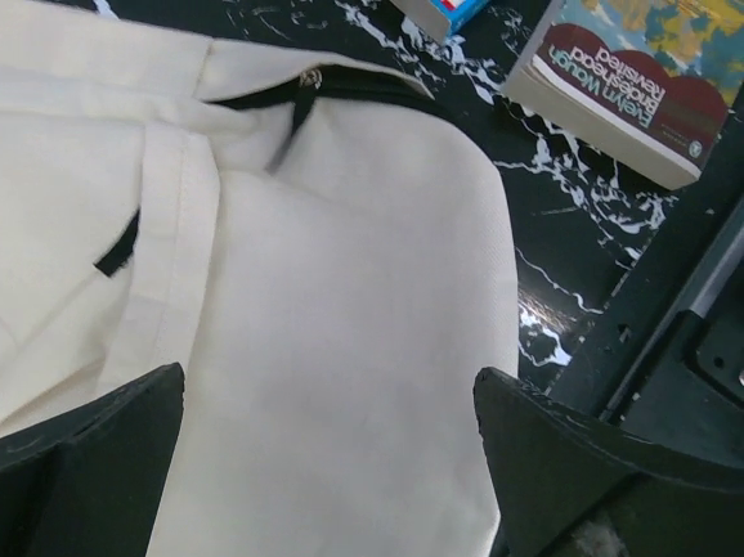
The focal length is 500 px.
**Which way is the book at (639, 76), left or right of the gripper jaws?**
right

**tcp to the book at (639, 76) along the approach axis, how far
In m, please. Roughly is fine. Just the number.**
0.23

